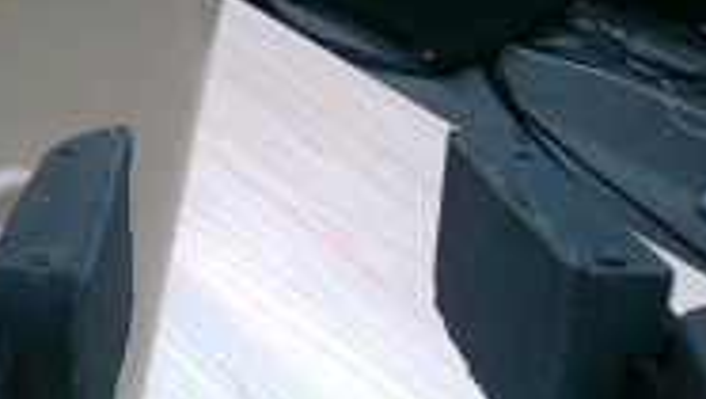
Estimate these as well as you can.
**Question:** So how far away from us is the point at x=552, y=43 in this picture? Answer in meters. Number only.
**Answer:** 2.331

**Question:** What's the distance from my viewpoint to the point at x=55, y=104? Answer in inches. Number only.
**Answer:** 6.0

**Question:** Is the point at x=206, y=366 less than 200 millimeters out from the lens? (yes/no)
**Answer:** no

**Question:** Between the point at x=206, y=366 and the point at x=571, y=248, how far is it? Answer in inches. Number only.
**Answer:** 14.3

